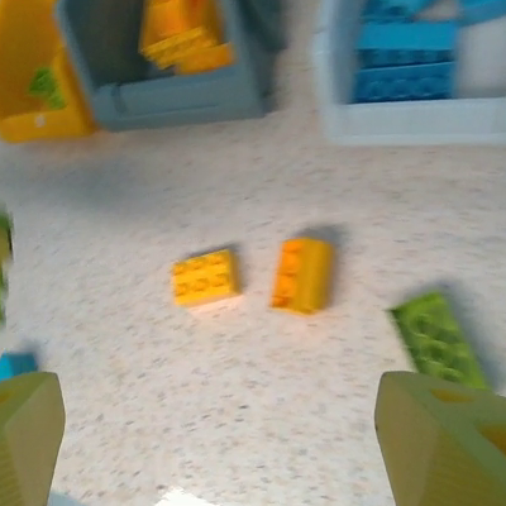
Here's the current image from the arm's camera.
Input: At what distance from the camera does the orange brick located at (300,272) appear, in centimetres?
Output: 31.9 centimetres
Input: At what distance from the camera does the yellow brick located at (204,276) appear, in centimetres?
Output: 36.1 centimetres
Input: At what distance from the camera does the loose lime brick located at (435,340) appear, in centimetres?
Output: 27.6 centimetres
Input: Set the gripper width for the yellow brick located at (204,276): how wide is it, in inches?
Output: 2.0 inches
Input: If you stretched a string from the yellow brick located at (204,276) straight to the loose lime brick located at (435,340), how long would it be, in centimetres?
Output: 15.8 centimetres
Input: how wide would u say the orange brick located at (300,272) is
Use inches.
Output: 1.5 inches
